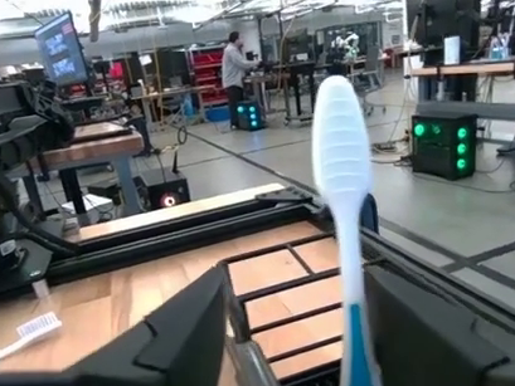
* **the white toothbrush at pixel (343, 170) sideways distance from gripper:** right by 1.2 cm
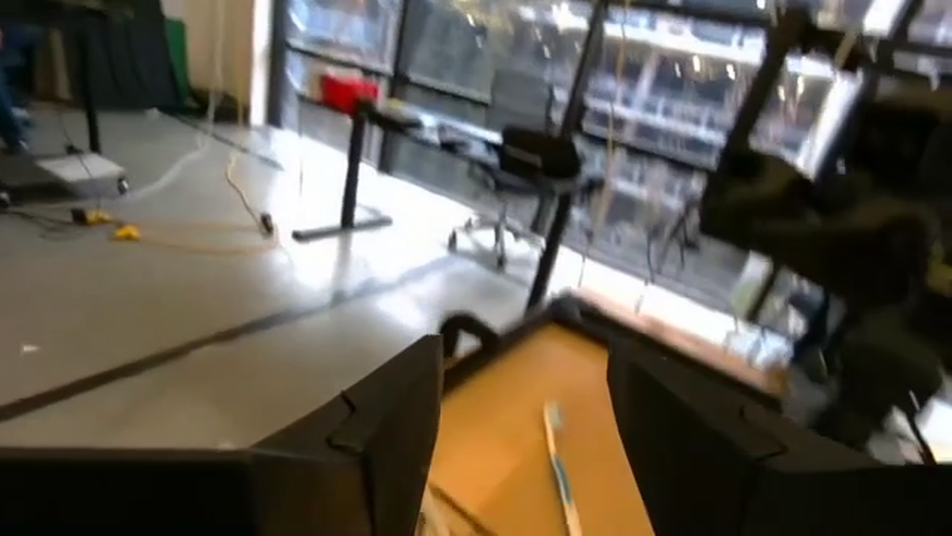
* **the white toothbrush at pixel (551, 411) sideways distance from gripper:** right by 6.1 cm
